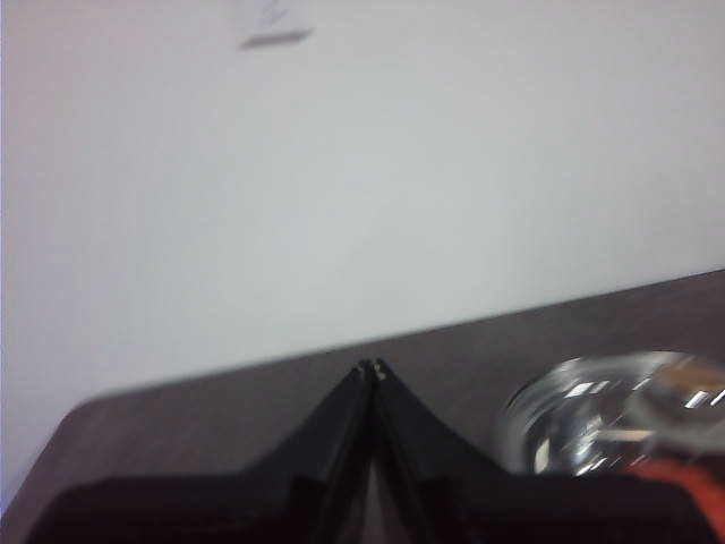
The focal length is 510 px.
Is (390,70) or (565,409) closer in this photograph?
(565,409)

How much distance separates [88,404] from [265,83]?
1.786 ft

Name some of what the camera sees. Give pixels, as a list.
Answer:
- lid (619, 414)

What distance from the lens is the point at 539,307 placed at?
89.2 centimetres

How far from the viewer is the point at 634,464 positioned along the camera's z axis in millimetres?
406

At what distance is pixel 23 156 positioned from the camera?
68.7 centimetres

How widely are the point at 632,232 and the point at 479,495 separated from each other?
964mm

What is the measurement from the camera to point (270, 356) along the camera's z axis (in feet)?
2.74

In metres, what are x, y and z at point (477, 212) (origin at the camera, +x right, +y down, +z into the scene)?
(0.173, -0.098, 0.833)

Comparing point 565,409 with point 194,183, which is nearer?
point 565,409

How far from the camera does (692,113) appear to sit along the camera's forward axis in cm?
84.9

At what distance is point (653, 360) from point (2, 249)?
2.629ft

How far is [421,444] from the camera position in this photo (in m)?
0.09

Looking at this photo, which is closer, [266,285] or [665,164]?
[266,285]

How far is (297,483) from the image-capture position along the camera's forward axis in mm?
58

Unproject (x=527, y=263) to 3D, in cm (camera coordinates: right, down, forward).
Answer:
(26.9, -1.6, 88.4)

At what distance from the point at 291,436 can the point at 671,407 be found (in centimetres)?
30.9

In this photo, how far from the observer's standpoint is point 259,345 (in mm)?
826
